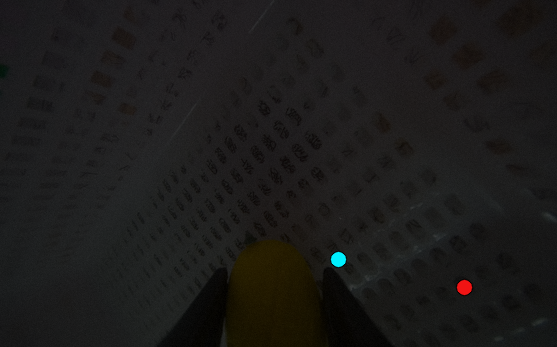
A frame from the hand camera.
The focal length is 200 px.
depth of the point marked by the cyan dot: 114 mm
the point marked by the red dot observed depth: 96 mm
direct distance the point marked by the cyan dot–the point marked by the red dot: 60 mm
